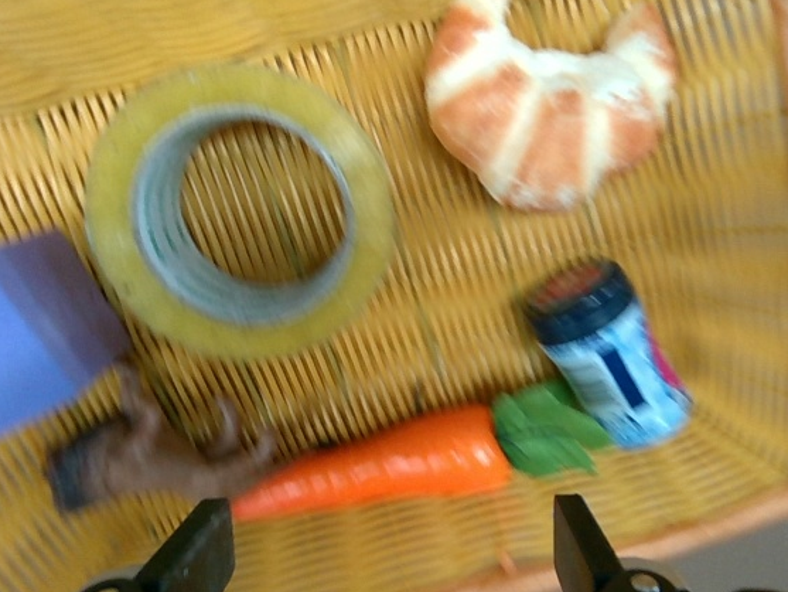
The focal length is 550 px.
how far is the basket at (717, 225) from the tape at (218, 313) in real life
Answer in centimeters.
21.8 cm
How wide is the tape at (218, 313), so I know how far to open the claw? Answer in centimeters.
11.6 cm
